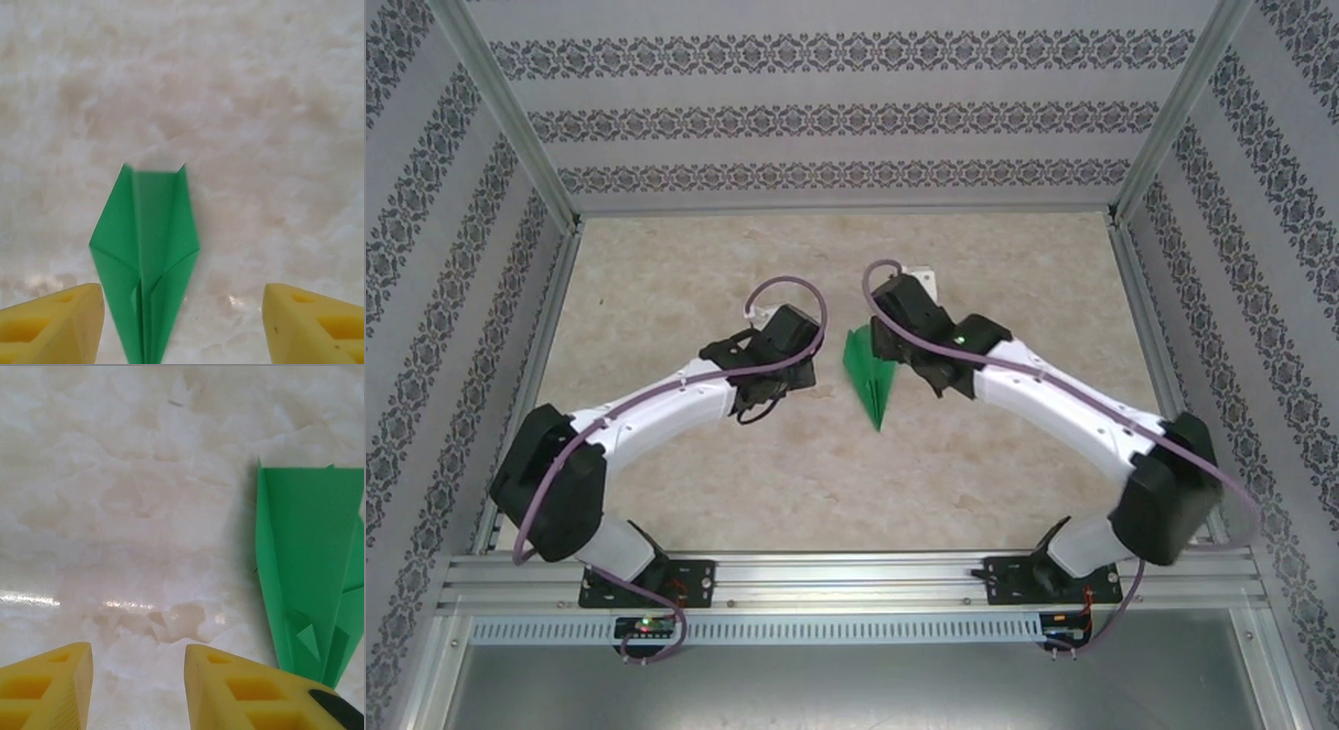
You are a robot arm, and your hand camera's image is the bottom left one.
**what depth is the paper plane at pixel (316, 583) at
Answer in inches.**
7 inches

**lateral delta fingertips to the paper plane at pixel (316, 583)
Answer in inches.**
right by 4 inches

